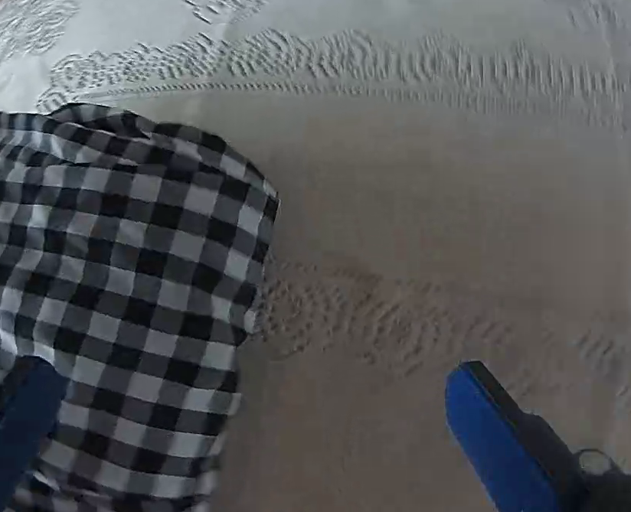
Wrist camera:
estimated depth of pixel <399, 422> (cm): 17.7
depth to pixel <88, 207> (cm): 16.0
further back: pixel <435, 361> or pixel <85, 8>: pixel <85, 8>
